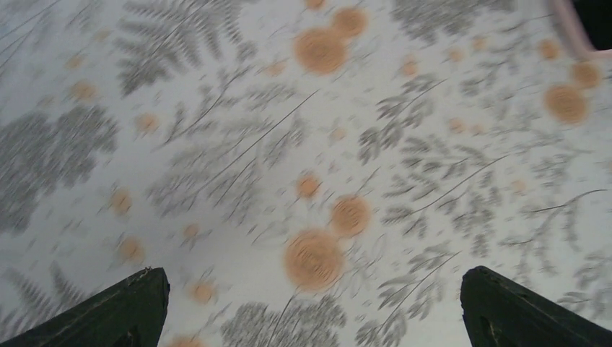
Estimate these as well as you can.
Input: What left/right and up/down correction puts the pink-rimmed phone dead ahead of the jaws, in mm? Roughly is fine.
Output: 264 millimetres to the right, 63 millimetres up
Input: Would a 200 millimetres advance of the TCP along its approach vector fall short of the pink-rimmed phone?
Output: yes
